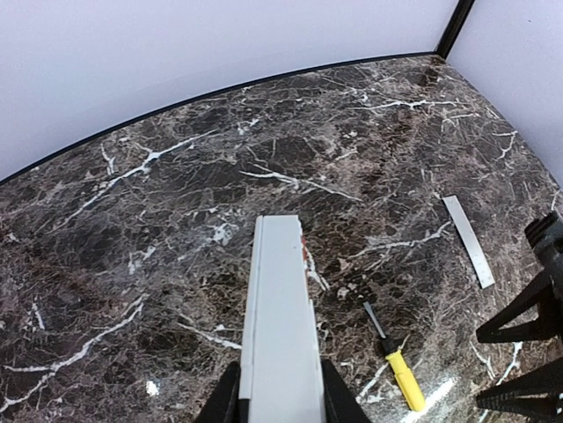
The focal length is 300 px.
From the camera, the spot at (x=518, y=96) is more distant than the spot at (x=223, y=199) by 15.3 centimetres.
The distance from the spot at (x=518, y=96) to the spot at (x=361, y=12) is 44.5 centimetres.
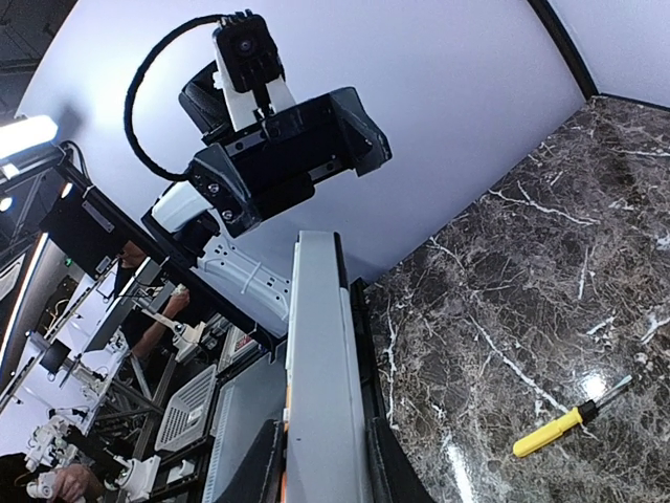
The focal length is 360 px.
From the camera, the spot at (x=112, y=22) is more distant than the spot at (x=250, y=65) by 33.2 centimetres.
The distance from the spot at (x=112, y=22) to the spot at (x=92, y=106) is 18.9 centimetres.
